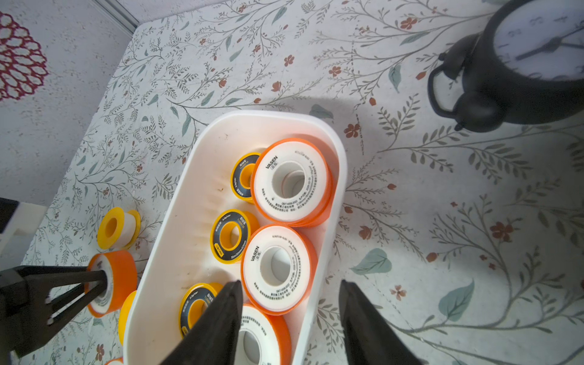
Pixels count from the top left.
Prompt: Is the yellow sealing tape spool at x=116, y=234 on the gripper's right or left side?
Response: Left.

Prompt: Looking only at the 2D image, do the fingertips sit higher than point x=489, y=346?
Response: Yes.

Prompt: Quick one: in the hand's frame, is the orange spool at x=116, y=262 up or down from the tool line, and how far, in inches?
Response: 4.6 in down.

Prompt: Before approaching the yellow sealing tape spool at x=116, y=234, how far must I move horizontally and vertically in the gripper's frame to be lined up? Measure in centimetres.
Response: 25.2 cm left; 11.2 cm down.

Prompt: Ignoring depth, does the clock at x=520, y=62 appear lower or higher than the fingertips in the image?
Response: Higher.

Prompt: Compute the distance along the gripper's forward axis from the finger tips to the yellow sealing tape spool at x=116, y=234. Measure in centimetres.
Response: Around 16.5 cm.

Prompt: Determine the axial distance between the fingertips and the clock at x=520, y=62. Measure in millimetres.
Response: Around 111 mm.

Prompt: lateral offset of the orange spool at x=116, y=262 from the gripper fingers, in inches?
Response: 8.7 in left.

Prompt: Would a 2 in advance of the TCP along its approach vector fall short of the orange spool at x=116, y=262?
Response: Yes.

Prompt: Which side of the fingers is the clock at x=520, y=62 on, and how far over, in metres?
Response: 0.172 m right.

